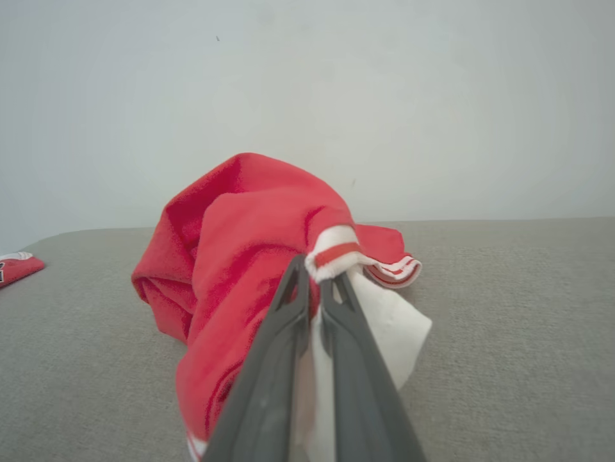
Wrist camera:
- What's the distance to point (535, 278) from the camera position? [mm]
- approximately 243 mm
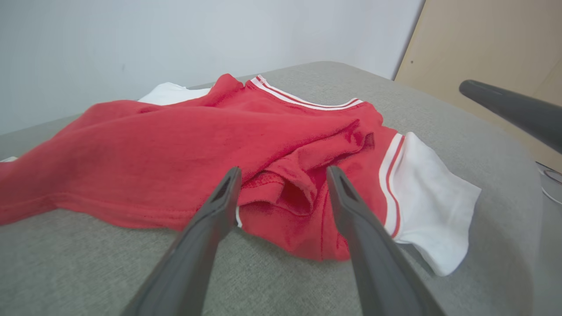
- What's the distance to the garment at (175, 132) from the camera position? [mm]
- approximately 142 mm
